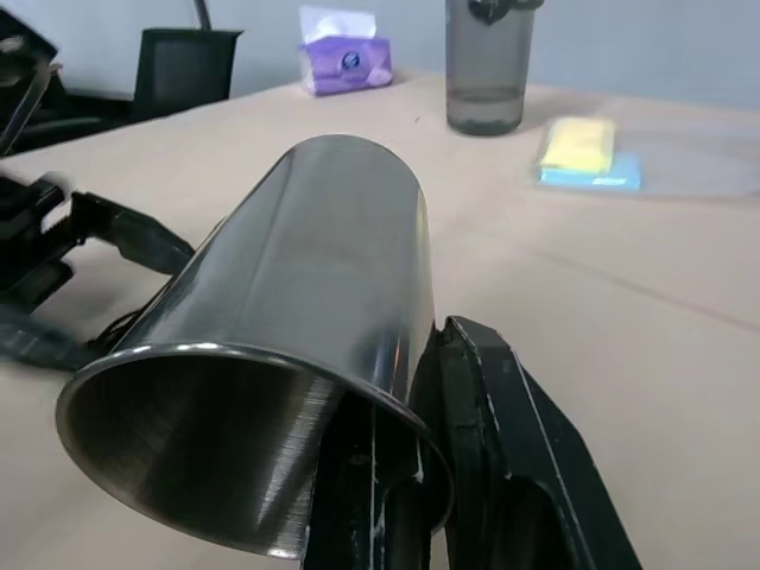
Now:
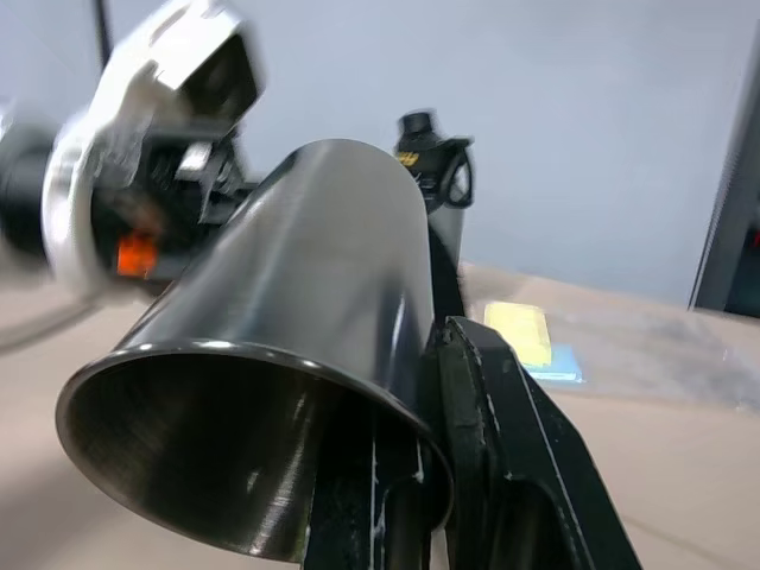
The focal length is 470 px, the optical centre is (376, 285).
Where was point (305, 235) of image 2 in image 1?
moved
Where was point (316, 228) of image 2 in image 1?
moved
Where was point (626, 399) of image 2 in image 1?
[683, 200]
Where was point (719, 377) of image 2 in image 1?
out of view
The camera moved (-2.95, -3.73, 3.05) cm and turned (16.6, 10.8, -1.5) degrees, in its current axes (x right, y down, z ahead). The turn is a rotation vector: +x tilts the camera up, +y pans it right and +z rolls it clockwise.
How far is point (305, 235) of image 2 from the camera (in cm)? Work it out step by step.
Same point in image 1: it moved, so can't triangulate
Estimated depth ≈ 8.1 cm
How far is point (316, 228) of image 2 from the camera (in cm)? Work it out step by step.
Same point in image 1: it moved, so can't triangulate
Estimated depth ≈ 8.4 cm
